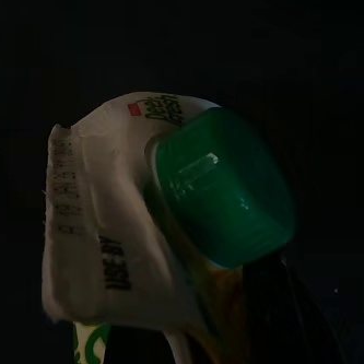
Camera-wise, the surface at [135, 124] or the surface at [52, 234], which is closer? -> The surface at [52, 234]
Less than 3.4 cm from the camera: is that where the green cap at [223, 188] is? (Y/N) -> N
Is the surface at [116, 145] more than 10 cm from where the picture was taken? (Y/N) -> N
Next, the distance between the surface at [112, 245] and the green cap at [223, 188]. -> Approx. 1.8 cm
How far off is the surface at [186, 220] from whoever took this picture? -> Approx. 6.9 cm
